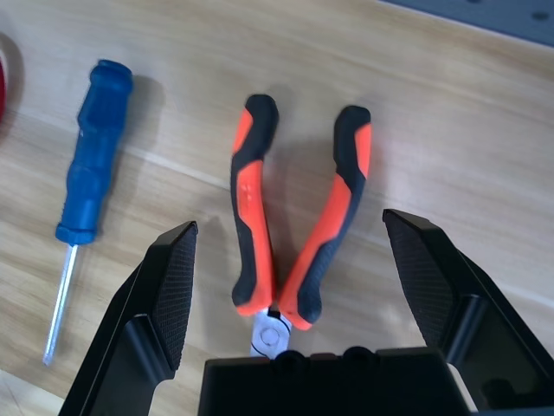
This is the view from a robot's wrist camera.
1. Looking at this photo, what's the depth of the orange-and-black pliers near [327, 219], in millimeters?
148 millimeters.
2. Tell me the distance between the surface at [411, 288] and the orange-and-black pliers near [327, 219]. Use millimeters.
48 millimeters.
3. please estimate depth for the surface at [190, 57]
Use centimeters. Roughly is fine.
17 centimeters.
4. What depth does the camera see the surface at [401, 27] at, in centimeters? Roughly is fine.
15 centimeters.
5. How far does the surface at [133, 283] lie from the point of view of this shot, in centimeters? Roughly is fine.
9 centimeters.
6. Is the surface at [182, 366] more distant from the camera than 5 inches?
Yes.
